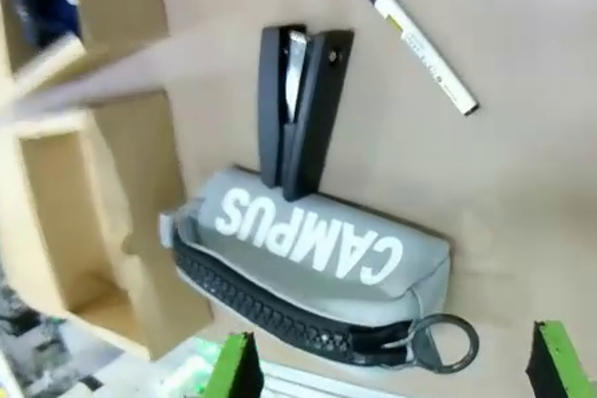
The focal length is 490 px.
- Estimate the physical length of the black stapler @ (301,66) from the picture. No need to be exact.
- 111mm
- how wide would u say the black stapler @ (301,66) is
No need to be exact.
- 52mm
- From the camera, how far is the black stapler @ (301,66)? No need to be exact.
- 298mm
